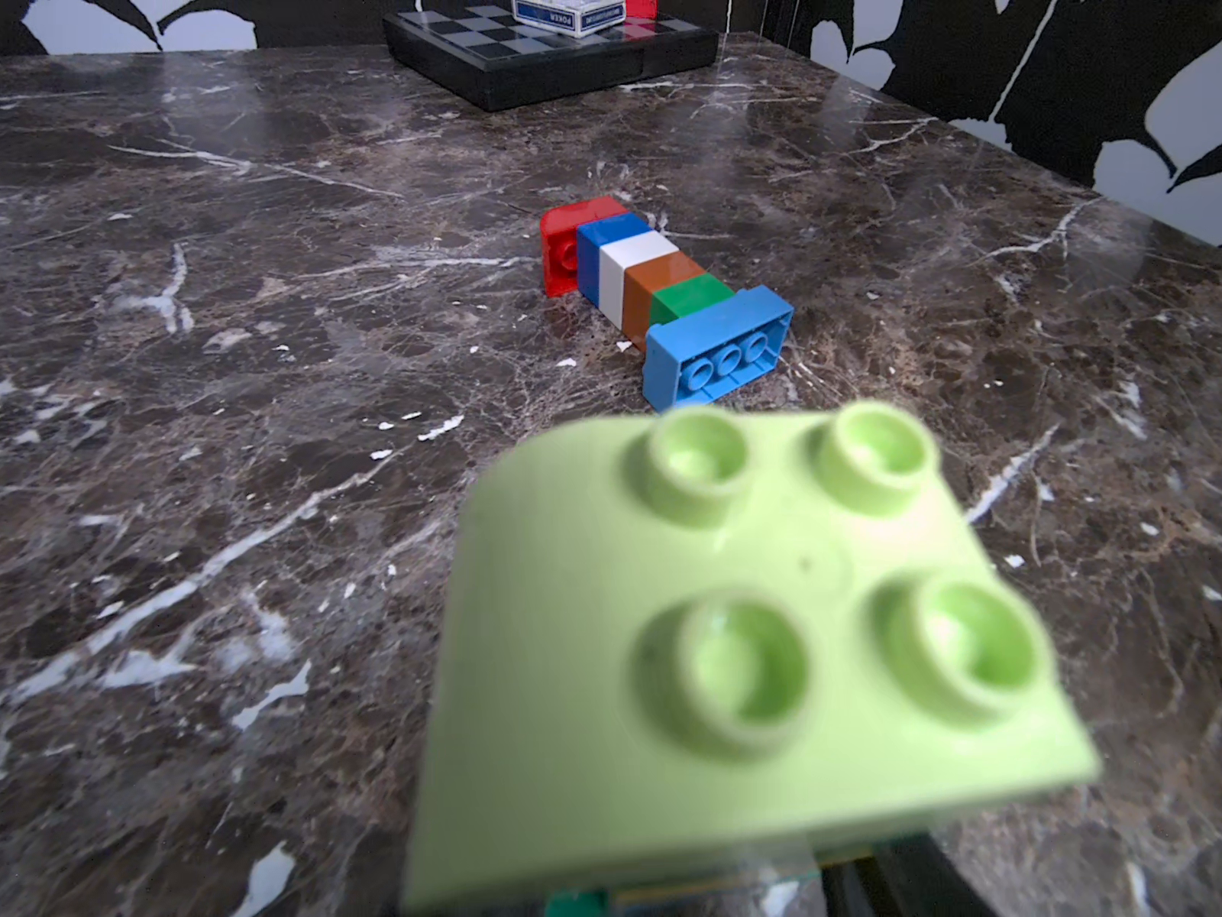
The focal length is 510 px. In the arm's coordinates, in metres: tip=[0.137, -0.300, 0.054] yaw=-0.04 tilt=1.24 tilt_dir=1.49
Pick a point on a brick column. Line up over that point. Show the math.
Brick column: at (654, 277)
Going straight down, the gripper lands at: (676, 735)
Error right in the picture ≈ -0.008 m
Error up in the picture ≈ 0.170 m
Picture right, in the arm's axes = (cos(yaw), sin(yaw)) = (cos(-0.04), sin(-0.04)) = (0.999, -0.040)
Picture up, in the arm's axes = (-sin(yaw), cos(yaw)) = (0.040, 0.999)
Move = error right × picture right + error up × picture up = -0.008 × (0.999, -0.040) + 0.170 × (0.040, 0.999) = (-0.001, 0.170) m
Target = tip + move = (0.137, -0.300) + (-0.001, 0.170) = (0.136, -0.130) m
Distance to move = √((-0.001)² + 0.170²) = 0.170 m
Lined up before moving (within 0.02 m)? 0.170 ≥ 0.02, so no
